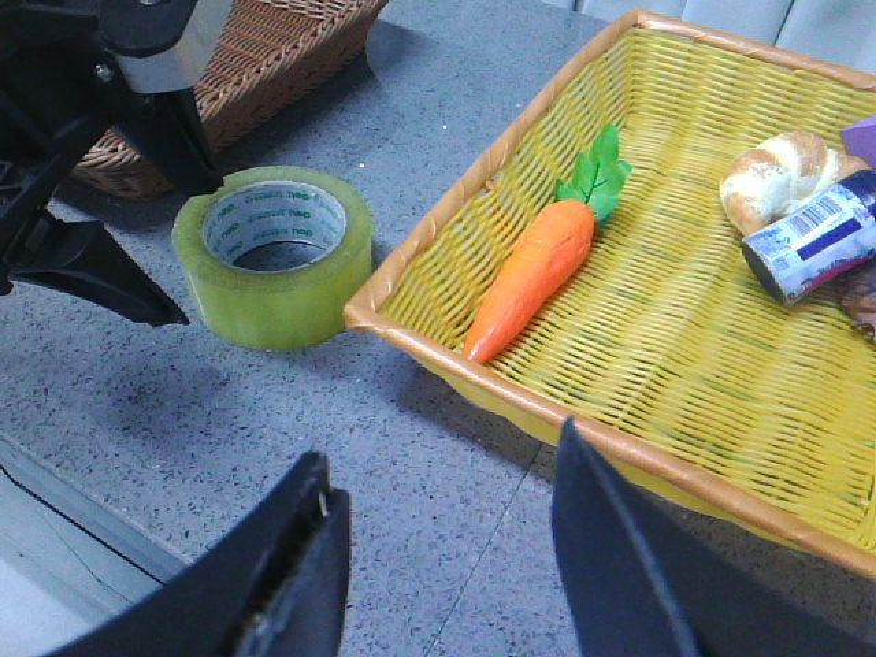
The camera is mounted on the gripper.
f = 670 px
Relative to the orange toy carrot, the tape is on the left in the image.
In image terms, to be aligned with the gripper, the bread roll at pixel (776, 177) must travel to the left.
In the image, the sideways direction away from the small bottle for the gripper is left.
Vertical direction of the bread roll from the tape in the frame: up
